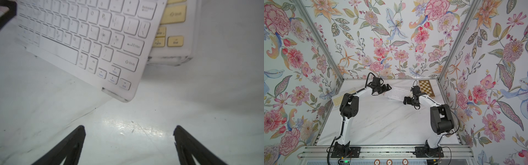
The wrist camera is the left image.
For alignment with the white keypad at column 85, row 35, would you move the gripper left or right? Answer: left
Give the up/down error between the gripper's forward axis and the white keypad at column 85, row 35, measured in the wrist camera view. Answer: 0.082 m up
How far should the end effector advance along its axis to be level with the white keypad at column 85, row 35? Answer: about 0.069 m
